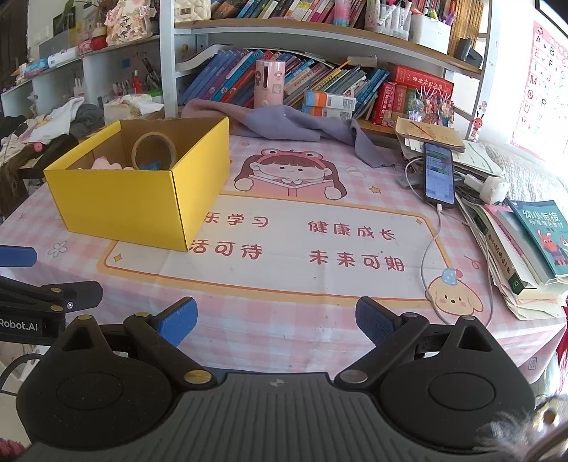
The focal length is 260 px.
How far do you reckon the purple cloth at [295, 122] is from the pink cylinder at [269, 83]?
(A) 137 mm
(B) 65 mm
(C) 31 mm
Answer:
(A) 137 mm
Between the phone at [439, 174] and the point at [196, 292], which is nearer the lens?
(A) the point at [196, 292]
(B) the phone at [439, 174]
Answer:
(A) the point at [196, 292]
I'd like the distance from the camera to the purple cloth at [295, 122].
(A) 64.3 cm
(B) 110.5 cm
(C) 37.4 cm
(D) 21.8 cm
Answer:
(A) 64.3 cm
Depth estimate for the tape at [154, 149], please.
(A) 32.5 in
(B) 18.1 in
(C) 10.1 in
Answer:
(B) 18.1 in
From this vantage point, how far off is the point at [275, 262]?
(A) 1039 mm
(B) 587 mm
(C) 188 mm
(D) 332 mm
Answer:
(D) 332 mm
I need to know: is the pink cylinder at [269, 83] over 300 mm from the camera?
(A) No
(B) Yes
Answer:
(B) Yes
